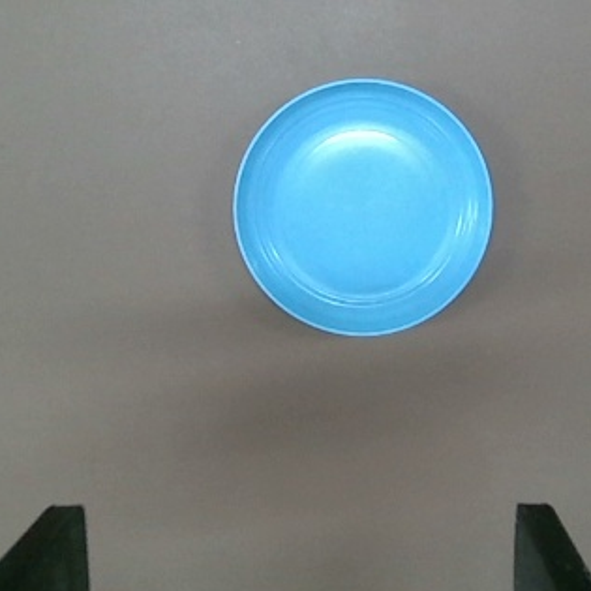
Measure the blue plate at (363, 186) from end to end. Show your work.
Physical span ≈ 19.7 cm
Endpoints: (235, 207), (492, 207)
Span in the image = 492 - 235 = 257 px
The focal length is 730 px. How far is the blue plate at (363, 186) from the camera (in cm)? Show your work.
Depth = focal length × physical span / span in the image = 730 × 19.7 / 257 = 56.0 cm
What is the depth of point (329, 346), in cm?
59.7
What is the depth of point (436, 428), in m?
0.611
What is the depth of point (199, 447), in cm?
60.8
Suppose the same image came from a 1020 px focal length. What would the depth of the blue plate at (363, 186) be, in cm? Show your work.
Depth = focal length × physical span / span in the image = 1020 × 19.7 / 257 = 78.2 cm
